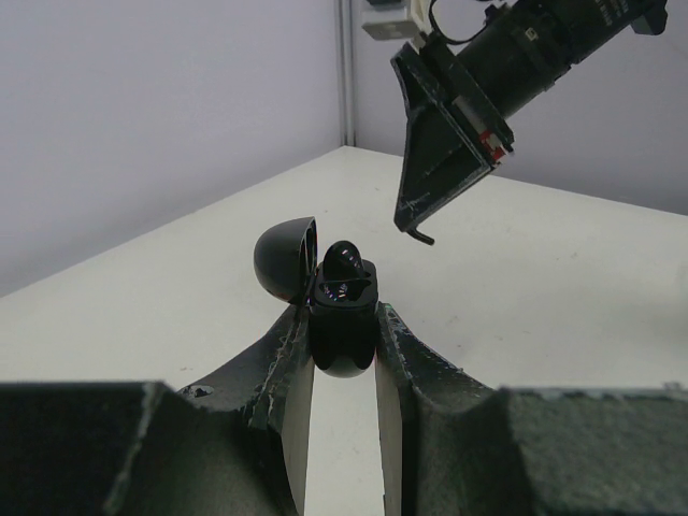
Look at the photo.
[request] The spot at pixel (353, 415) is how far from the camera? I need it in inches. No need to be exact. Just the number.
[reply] 14
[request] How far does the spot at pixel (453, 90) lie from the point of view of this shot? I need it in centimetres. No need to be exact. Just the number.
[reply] 27
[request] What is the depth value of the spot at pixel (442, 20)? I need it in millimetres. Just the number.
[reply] 739
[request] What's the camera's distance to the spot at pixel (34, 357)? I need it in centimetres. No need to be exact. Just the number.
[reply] 42
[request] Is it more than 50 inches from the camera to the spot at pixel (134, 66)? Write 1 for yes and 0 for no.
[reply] 0
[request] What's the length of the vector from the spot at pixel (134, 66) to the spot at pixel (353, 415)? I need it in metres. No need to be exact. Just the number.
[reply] 0.54
